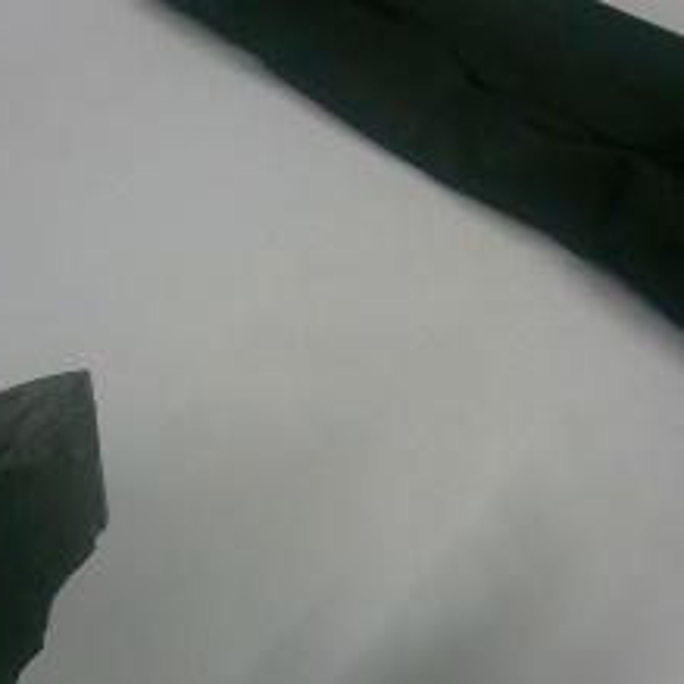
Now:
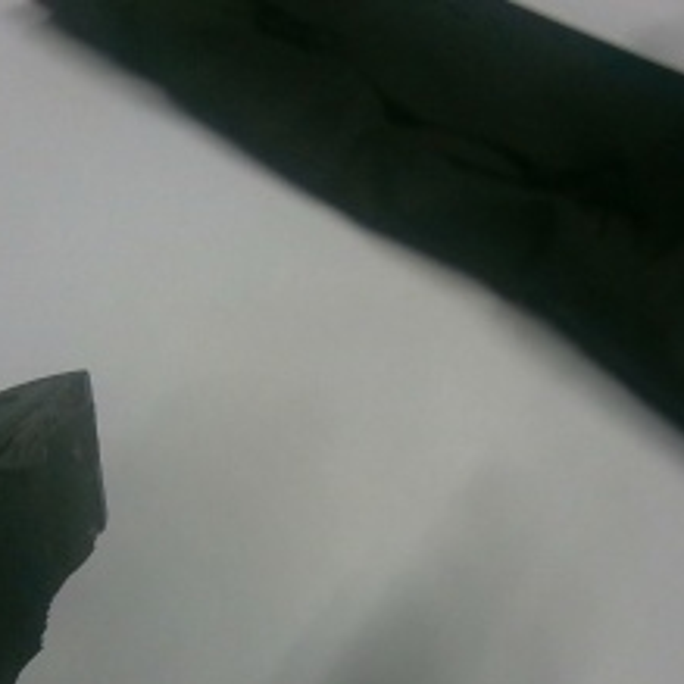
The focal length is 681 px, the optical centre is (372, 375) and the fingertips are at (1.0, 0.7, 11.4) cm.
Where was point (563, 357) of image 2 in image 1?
[634, 310]
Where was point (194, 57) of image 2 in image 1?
[289, 27]
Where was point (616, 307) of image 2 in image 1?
out of view
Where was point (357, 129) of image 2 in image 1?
[440, 95]
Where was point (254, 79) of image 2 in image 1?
[344, 48]
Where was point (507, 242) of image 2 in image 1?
[582, 198]
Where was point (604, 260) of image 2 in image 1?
[678, 217]
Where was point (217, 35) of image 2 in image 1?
[310, 9]
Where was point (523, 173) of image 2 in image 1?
[598, 138]
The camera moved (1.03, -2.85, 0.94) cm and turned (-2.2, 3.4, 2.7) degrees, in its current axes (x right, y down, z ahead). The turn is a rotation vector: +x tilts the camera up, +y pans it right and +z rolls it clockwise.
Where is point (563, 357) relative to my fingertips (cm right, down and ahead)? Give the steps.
In image 1: (634, 310)
Lens distortion: small
Without the rotation = (634, 310) rotated by (2.2, -3.4, -2.7) degrees = (586, 274)
Disparity in y = 274 - 357 = -83 px
Pixels from centre = 274 - 375 = -101 px
Depth = (focal length × move down - pixels from centre × move ahead) / disparity = (681 × (-2.85) - (-101) × 0.94) / (-83) = (-1940.85 - (-94.94)) / (-83) = -1845.91 / (-83) = 22.2 cm
Right of the camera = (x - centre x) × depth / focal length = (563 - 372) × 22.2 / 681 = 6.2 cm
Down from the camera = (y - centre y) × depth / focal length = (357 - 375) × 22.2 / 681 = -0.6 cm
Offset = (right, down, depth) - fingertips = (6.2, -0.6, 22.2) - (1.0, 0.7, 11.4) = (5.2, -1.3, 10.8) cm
Would the fingertips close on that exact spot? no
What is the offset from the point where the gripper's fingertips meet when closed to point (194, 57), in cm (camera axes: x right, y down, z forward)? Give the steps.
In image 1: (289, 27)
Lens distortion: small
Without the rotation = (289, 27) rotated by (2.2, -3.4, -2.7) degrees = (228, -5)
Disparity in y = -5 - 57 = -62 px
Pixels from centre = -5 - 375 = -380 px
Depth = (focal length × move down - pixels from centre × move ahead) / disparity = (681 × (-2.85) - (-380) × 0.94) / (-62) = (-1940.85 - (-357.2)) / (-62) = -1583.65 / (-62) = 25.5 cm
Right of the camera = (x - centre x) × depth / focal length = (194 - 372) × 25.5 / 681 = -6.7 cm
Down from the camera = (y - centre y) × depth / focal length = (57 - 375) × 25.5 / 681 = -11.9 cm
Offset = (right, down, depth) - fingertips = (-6.7, -11.9, 25.5) - (1.0, 0.7, 11.4) = (-7.7, -12.6, 14.1) cm
Would the fingertips close on that exact spot? no
